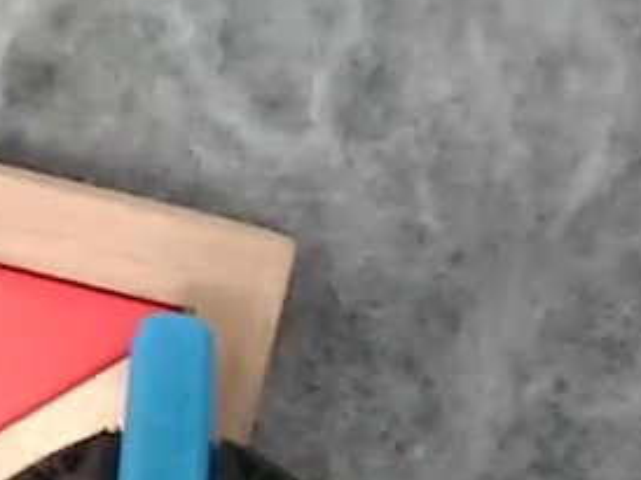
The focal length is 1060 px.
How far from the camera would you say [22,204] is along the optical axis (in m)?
0.120

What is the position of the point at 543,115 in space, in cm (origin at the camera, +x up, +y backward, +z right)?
(1.5, -13.5, 2.7)

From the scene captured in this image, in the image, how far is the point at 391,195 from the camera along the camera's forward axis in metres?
0.135

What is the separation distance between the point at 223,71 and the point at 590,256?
0.052 meters

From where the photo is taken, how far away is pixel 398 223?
13.5 centimetres

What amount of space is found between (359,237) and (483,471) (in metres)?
0.036

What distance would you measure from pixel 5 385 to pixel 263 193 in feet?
0.129

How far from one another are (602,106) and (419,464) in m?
0.051

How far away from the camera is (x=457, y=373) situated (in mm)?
139

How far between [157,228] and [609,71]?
58 mm

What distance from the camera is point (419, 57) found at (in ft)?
0.434

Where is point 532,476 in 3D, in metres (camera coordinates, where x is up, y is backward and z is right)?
(-0.031, -0.143, 0.028)

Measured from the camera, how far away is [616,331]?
0.141 metres

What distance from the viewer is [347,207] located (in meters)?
0.134

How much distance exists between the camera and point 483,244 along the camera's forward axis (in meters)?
0.137

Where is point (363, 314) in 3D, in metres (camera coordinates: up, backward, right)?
(-0.010, -0.137, 0.005)

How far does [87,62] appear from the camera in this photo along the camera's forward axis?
0.128m

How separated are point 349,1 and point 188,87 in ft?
0.072
